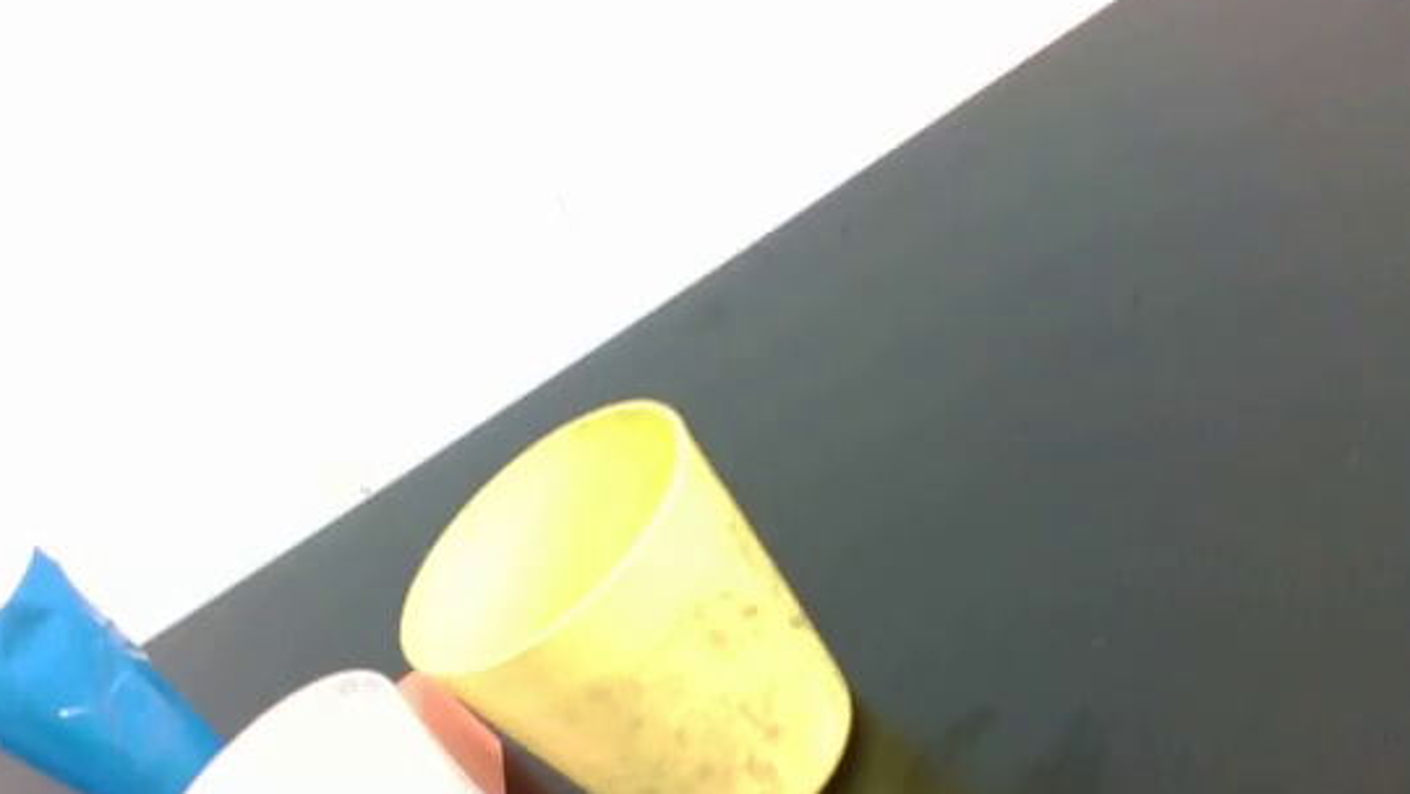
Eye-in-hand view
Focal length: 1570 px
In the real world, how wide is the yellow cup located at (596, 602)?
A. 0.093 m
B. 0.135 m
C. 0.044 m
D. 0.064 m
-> D.
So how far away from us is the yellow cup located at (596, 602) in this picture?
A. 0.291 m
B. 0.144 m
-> A.
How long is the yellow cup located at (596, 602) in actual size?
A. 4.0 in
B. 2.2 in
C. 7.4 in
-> A.
